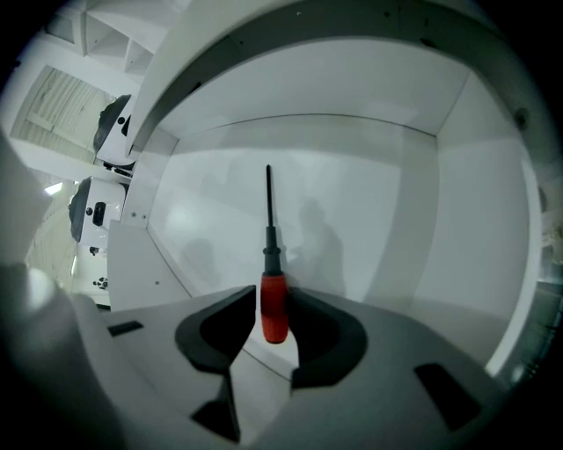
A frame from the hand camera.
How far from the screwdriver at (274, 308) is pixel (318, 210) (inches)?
3.6 in

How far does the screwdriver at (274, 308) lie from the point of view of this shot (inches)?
3.8 in

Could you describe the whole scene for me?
A gripper with dark fingertips reaches over a white, open box-like compartment that holds a single screwdriver with a red and black handle. Off to the left are white machines with black parts, along with some white shelving. The wide-angle view is dark at the corners.

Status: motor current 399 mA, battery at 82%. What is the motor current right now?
The motor current is 399 mA.

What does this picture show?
It shows a gripper positioned at a red and black screwdriver lying in a white, open compartment.

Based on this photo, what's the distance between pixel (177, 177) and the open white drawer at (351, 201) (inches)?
13.2 in

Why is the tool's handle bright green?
It isn't green; the handle is red and black.

